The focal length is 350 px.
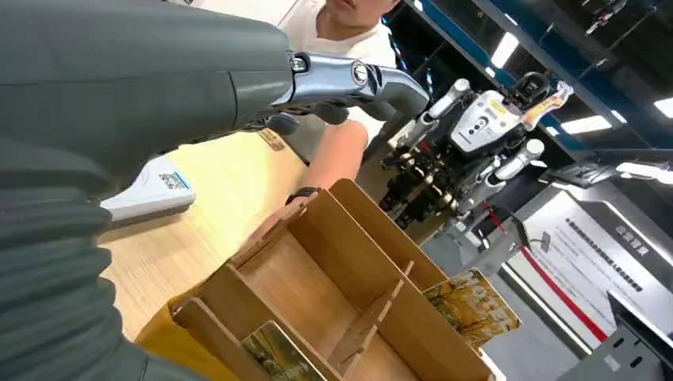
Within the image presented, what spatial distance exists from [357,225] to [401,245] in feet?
0.161

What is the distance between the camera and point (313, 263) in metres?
0.296

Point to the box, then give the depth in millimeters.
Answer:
(350, 271), 288 millimeters

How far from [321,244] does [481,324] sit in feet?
0.451

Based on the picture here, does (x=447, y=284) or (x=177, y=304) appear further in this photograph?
(x=447, y=284)

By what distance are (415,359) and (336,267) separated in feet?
0.324

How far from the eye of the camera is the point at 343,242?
285mm

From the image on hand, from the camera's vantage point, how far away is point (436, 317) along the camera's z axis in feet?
0.873

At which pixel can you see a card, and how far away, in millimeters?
(274,354), 167 millimeters

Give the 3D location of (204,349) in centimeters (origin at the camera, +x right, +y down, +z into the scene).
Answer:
(-6.8, 8.2, 17.9)

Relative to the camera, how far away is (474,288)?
24.7 centimetres

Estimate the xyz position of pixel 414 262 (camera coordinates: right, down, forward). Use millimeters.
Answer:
(69, 60, 296)

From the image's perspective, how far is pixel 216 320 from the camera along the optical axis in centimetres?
17.9

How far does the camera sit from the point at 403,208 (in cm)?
241.8

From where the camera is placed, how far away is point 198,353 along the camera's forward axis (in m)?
0.178

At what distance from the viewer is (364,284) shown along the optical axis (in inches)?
11.23

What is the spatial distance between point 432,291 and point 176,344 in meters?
0.181

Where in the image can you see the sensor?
[149,191]
